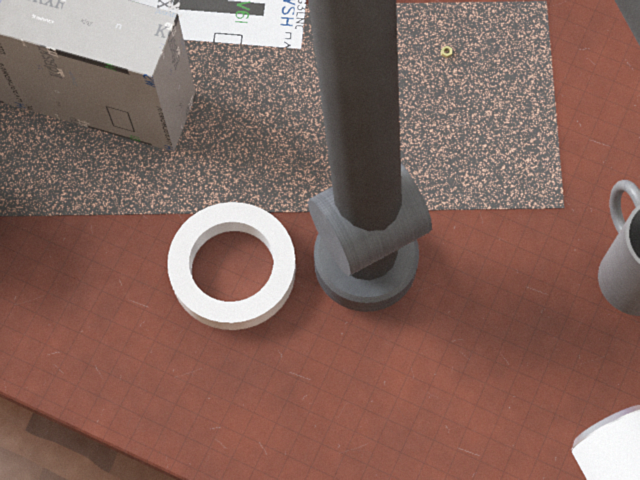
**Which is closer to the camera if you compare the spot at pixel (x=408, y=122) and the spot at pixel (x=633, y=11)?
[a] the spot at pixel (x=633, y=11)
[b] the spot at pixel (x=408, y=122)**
a

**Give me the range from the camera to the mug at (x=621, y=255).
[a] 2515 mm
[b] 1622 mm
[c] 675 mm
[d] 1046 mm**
d

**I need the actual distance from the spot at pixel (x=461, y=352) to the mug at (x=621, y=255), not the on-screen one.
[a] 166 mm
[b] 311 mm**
a

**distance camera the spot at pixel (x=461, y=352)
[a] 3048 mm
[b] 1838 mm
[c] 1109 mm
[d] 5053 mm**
c

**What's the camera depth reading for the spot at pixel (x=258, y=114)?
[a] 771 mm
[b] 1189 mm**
b

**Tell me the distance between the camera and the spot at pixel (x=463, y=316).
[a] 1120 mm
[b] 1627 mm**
a

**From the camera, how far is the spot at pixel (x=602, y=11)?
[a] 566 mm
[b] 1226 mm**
b

